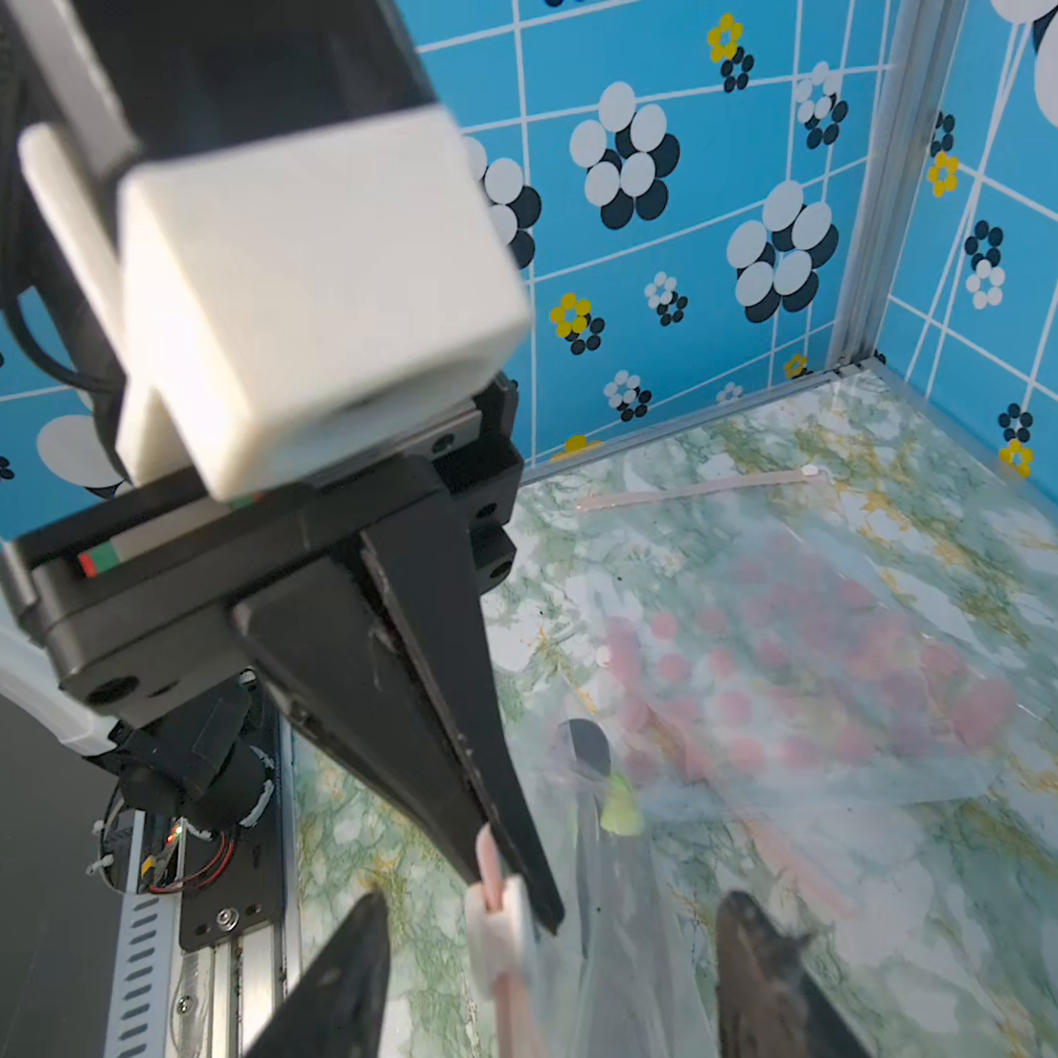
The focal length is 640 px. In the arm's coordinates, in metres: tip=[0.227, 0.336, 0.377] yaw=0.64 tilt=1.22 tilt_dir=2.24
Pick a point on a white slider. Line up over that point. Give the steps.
White slider: pixel (495, 931)
Where the gripper would land: (551, 982)
Error right in the image ≈ -0.010 m
Error up in the image ≈ 0.006 m
Image right, in the arm's axes = (cos(yaw), sin(yaw)) = (cos(0.64), sin(0.64)) = (0.802, 0.597)
Image up, in the arm's axes = (-sin(yaw), cos(yaw)) = (-0.597, 0.802)
Move = error right × image right + error up × image up = -0.010 × (0.802, 0.597) + 0.006 × (-0.597, 0.802) = (-0.012, -0.001) m
Goal = tip + move = (0.227, 0.336) + (-0.012, -0.001) = (0.215, 0.335) m
Distance to move = √((-0.012)² + (-0.001)²) = 0.012 m
Lined up to begin with (within 0.02 m)? 0.012 < 0.02, so yes
